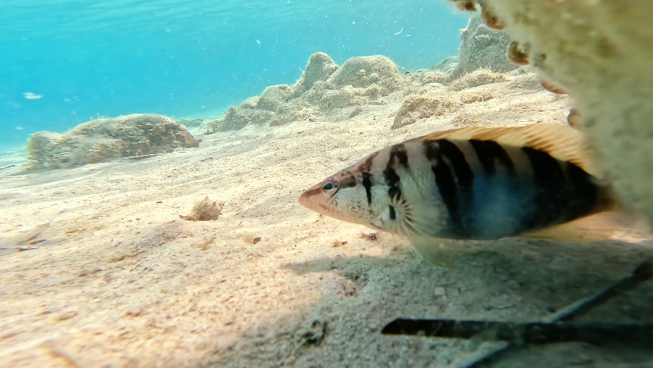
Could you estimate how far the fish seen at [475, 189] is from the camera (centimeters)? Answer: 16.6
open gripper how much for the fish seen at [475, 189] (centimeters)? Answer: 5.0
